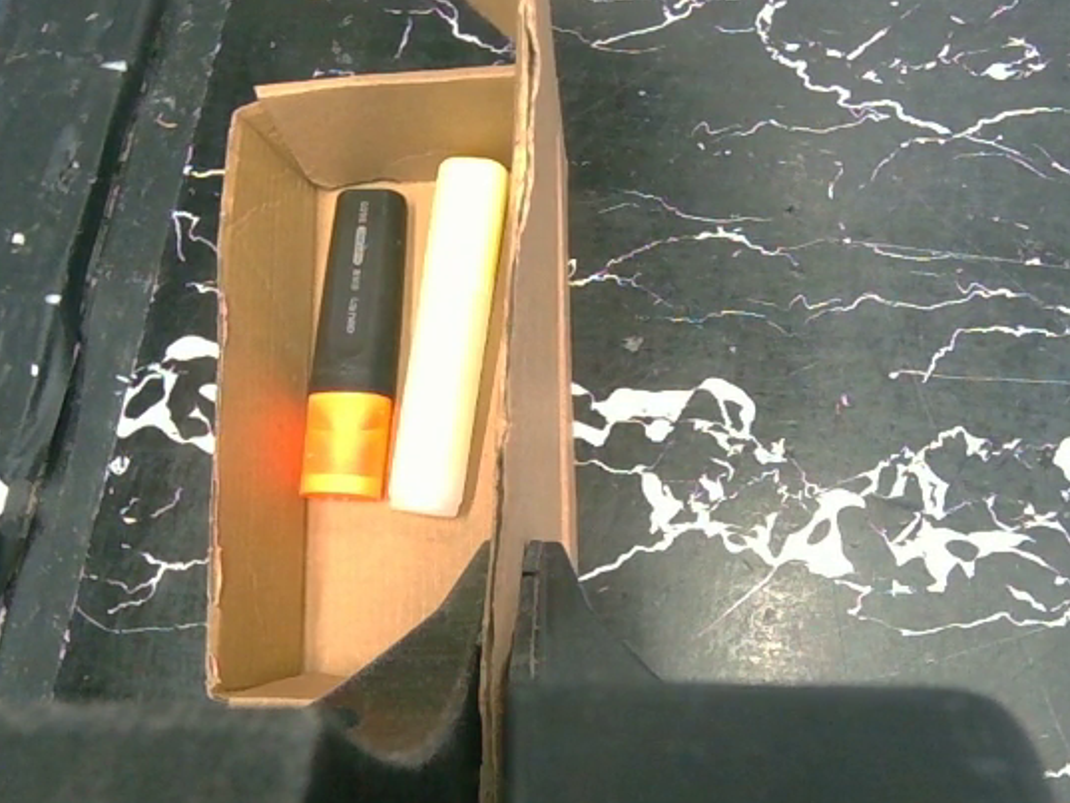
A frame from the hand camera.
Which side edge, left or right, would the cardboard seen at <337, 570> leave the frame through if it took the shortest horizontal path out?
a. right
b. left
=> b
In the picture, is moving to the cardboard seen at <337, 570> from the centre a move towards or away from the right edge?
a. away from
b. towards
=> a
